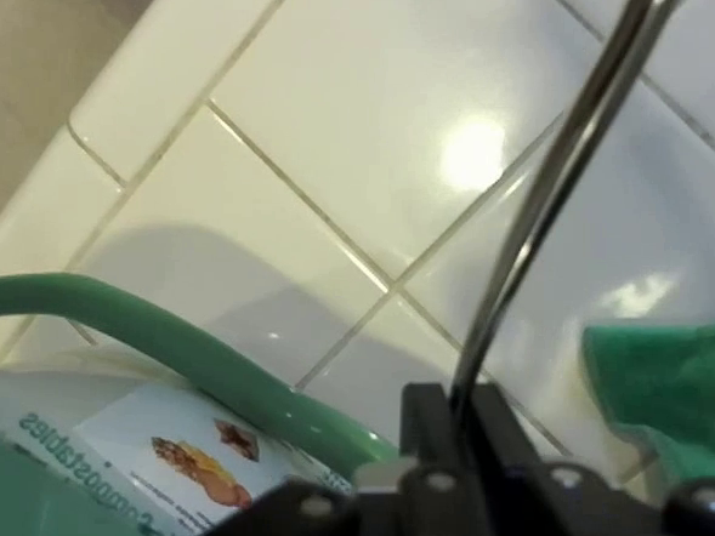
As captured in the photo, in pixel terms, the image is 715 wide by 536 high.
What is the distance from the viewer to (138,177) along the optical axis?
0.363 meters

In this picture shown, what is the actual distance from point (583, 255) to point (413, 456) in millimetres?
208

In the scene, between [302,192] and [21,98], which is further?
[21,98]

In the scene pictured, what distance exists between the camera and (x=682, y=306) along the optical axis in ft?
1.079

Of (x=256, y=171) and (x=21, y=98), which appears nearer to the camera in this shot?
(x=256, y=171)

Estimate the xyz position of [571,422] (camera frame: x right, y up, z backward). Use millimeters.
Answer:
(82, -60, -344)

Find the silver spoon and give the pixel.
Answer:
(568, 180)

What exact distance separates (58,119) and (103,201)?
44.50 inches

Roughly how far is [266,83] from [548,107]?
0.105m

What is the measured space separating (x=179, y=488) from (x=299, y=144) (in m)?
0.170

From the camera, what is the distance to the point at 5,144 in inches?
56.78

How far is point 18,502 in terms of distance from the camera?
6.61 inches

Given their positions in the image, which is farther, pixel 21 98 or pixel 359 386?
pixel 21 98

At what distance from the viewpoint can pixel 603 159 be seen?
325mm

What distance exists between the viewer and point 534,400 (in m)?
0.346

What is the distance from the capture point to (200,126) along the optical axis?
35.3cm

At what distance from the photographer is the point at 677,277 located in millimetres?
327

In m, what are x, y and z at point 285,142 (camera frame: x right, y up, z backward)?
(-0.028, 0.048, -0.348)
